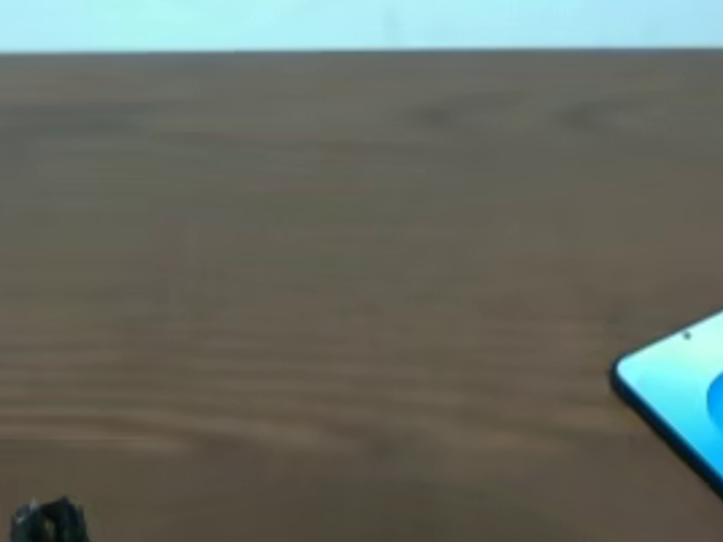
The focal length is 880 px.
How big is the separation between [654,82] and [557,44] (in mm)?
78

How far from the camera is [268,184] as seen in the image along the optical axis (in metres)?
0.464

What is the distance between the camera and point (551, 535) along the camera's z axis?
0.272 metres

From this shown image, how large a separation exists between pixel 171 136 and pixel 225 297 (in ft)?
0.523

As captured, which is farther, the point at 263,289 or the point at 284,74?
the point at 284,74

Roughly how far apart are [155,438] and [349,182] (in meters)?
0.180

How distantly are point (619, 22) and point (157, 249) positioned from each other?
330 mm

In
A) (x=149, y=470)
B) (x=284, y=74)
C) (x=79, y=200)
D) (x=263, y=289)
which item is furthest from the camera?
(x=284, y=74)

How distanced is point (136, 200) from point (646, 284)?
25.6 centimetres

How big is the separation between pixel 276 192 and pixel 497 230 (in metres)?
0.117

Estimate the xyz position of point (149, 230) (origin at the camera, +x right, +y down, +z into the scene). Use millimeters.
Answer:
(-98, -19, 439)

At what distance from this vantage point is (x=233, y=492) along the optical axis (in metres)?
0.302

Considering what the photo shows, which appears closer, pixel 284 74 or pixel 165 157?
pixel 165 157

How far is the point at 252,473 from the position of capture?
0.308 metres

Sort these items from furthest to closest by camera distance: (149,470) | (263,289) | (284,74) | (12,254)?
(284,74) → (12,254) → (263,289) → (149,470)

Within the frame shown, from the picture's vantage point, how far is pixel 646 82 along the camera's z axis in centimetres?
52.3

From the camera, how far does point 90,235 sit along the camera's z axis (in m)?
0.439

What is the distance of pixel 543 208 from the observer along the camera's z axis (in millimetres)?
422

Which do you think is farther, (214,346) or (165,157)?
(165,157)

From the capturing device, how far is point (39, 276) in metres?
0.416

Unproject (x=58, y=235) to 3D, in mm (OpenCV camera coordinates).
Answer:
(-141, -16, 442)

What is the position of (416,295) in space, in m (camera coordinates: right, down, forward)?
(0.025, 0.010, 0.377)

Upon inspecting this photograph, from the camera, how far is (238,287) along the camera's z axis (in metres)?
0.395
